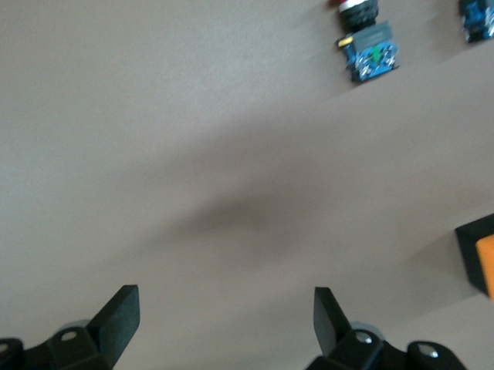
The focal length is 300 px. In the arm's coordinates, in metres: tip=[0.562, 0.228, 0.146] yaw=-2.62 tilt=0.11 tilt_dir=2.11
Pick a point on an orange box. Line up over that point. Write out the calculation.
Orange box: at (480, 259)
Where the gripper would land: (236, 211)
Gap right in the image: about 0.245 m
Gap up in the image: about -0.046 m
Image right, in the arm's axes = (cos(yaw), sin(yaw)) = (cos(-2.62), sin(-2.62)) = (-0.867, -0.498)
Image up, in the arm's axes = (-sin(yaw), cos(yaw)) = (0.498, -0.867)
Move = gap right * image right + gap up * image up = 0.245 * (-0.867, -0.498) + (-0.046) * (0.498, -0.867) = (-0.235, -0.082) m
Target = tip + move = (0.562, 0.228) + (-0.235, -0.082) = (0.327, 0.146) m
Length of the move = sqrt((-0.235)^2 + (-0.082)^2) = 0.249 m
Already lined up (within 0.02 m)? 0.249 >= 0.02, so no
